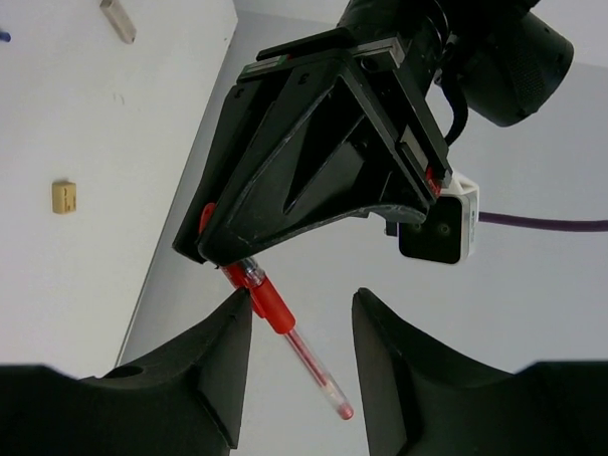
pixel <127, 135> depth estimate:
53.5 centimeters
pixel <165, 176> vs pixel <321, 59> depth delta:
51.4 centimeters
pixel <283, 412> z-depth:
66.5 centimeters
